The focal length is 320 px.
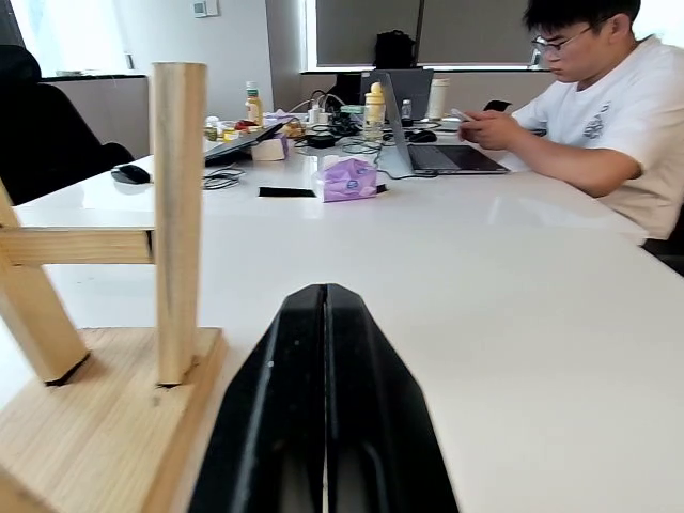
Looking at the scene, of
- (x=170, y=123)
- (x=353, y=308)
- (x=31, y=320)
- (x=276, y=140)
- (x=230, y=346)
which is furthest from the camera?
(x=276, y=140)

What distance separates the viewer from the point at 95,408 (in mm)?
230

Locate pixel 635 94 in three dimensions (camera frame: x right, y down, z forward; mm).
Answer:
(665, -397, 705)

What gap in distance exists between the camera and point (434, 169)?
821 mm

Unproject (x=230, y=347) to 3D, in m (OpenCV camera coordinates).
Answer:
(-0.097, 0.069, 0.307)

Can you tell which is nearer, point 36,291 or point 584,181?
point 36,291

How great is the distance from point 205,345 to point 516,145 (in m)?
0.902

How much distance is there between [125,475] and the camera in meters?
0.194

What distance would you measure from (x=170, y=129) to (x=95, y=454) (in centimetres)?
20.4

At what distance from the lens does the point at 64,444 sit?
20.9 centimetres

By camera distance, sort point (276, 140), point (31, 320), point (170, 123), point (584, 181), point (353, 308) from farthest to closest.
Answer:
1. point (276, 140)
2. point (584, 181)
3. point (31, 320)
4. point (170, 123)
5. point (353, 308)

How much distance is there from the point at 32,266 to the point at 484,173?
0.876 metres

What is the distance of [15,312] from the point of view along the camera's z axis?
0.705 feet

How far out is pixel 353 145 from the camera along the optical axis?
1108 mm

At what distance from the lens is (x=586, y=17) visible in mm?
732

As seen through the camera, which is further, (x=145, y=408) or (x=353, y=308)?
(x=145, y=408)

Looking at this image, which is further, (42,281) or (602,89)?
(602,89)

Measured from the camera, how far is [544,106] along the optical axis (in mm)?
1026

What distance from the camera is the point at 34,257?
21.4 centimetres

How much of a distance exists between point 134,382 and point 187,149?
17.9 cm

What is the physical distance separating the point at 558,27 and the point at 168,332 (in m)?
1.054

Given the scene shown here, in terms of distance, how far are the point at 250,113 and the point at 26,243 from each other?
3.964ft

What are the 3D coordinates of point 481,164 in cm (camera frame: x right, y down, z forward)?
(39.3, -29.4, 86.4)
